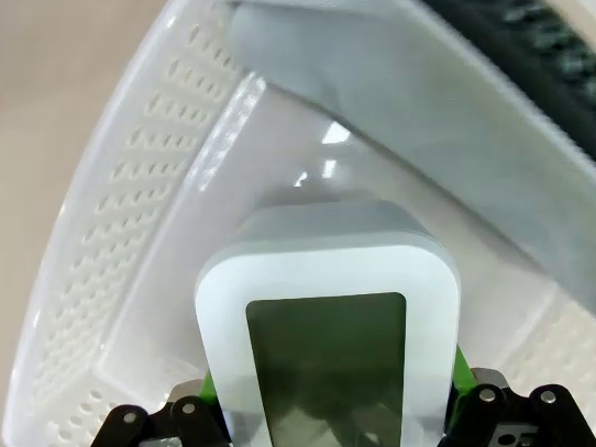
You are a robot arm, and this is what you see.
Q: In this picture, how far from the camera is the spot at pixel 567,2 in centimetres? No need to be exact. Format: JSON
A: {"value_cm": 16}
Q: Range to the spot at pixel 534,275 in centimetres? No need to be exact. Format: JSON
A: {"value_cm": 18}
Q: Range to the spot at pixel 517,293 in centimetres? No need to be exact. Format: JSON
A: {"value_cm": 18}
Q: Pick the farther one: the spot at pixel 100,384 or the spot at pixel 155,440. Format: JSON
A: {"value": "spot at pixel 100,384"}
Q: From the camera's point of view, is the spot at pixel 103,320 more than 10 cm away? Format: JSON
A: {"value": true}
Q: What distance separates the spot at pixel 74,41 from the camera in centimetres? No need to be exact. Format: JSON
A: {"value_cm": 17}
Q: If I drew a straight line from the spot at pixel 103,320 to the spot at pixel 100,384, how long would it be in centimetres? No need to be exact. Format: JSON
A: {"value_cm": 5}
